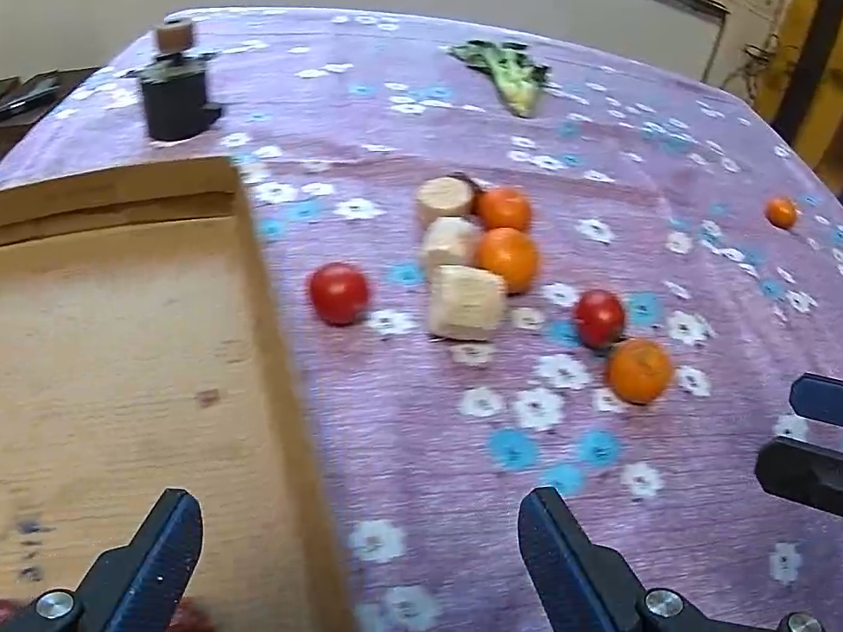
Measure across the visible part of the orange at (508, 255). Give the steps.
Physical size ≈ 3.5 cm
Edge pixels: (483, 235), (534, 277)
Size in pixels = sqrt((534 - 483)^2 + (277 - 235)^2) = 66 px
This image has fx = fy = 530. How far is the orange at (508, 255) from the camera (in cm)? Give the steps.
Depth = focal length * physical size / size in pixels = 530 * 3.5 / 66 = 28.1 cm
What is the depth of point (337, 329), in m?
0.26
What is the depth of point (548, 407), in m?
0.24
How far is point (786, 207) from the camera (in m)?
0.37
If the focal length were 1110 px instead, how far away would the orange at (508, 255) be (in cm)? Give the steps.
Depth = focal length * physical size / size in pixels = 1110 * 3.5 / 66 = 58.9 cm
